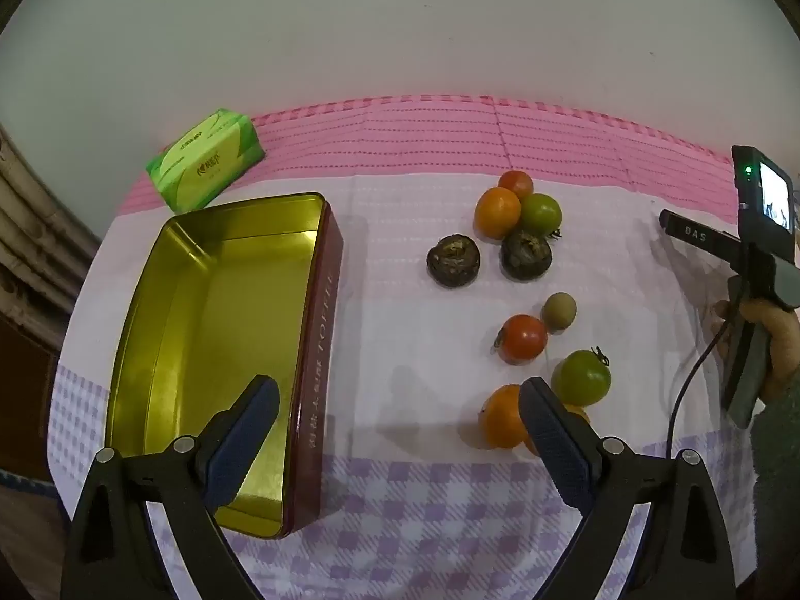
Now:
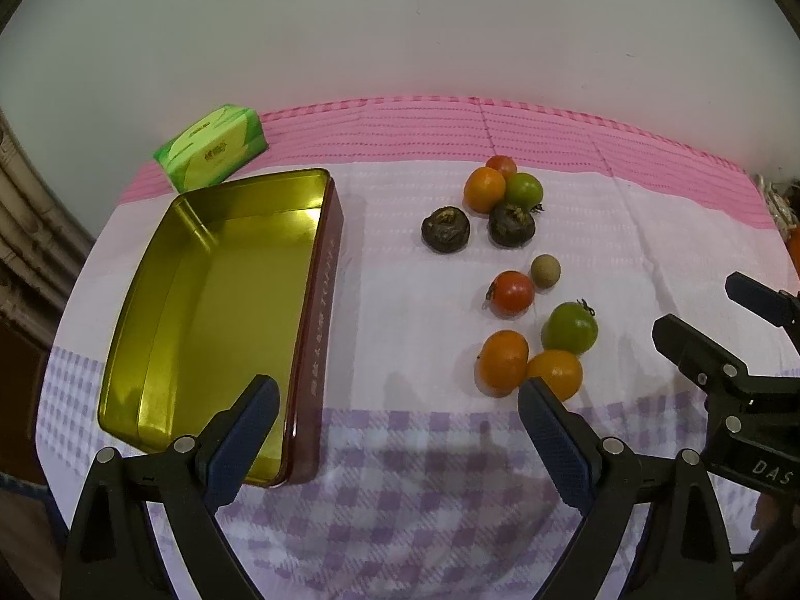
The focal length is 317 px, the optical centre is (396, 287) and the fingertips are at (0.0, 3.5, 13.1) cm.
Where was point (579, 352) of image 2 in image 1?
[590, 403]
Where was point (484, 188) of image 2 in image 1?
[497, 214]
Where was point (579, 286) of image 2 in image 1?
[596, 324]
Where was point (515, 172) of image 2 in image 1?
[532, 192]
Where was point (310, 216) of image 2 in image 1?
[309, 238]
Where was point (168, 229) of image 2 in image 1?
[162, 251]
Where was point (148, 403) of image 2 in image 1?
[153, 427]
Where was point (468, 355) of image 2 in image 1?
[473, 405]
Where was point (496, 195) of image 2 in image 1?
[510, 221]
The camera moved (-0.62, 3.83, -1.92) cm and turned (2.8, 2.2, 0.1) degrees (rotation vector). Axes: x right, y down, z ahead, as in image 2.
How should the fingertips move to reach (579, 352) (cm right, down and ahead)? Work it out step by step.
Same point in image 1: (590, 403)
Lens distortion: too large to triangulate
Depth by eye ≈ 18.2 cm
Right of the camera ≈ 12.1 cm
Down from the camera ≈ 4.3 cm
From the fingertips = (right, down, depth) − fingertips = (12.1, 4.3, 18.2) − (0.0, 3.5, 13.1) = (12.1, 0.8, 5.1) cm
Would the fingertips close on that exact spot? no
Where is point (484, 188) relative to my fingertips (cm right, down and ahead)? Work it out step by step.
Same point in image 1: (497, 214)
Lens distortion: small
Corrected for the turn = (497, 214) rotated by (-2.8, -2.2, -0.1) degrees = (483, 231)
Shift in y = 231 − 188 = 43 px
Pixels from centre = 231 − 287 = -56 px
Depth = (focal length × move down − pixels from centre × move ahead) / shift = (317 × 3.83 − (-56) × (-1.92)) / 43 = (1214.11 − 107.52) / 43 = 1106.59 / 43 = 25.7 cm
Right of the camera ≈ 7.6 cm
Down from the camera ≈ -8.5 cm
From the fingertips = (right, down, depth) − fingertips = (7.6, -8.5, 25.7) − (0.0, 3.5, 13.1) = (7.6, -12.0, 12.6) cm
Would the fingertips close on that exact spot? no
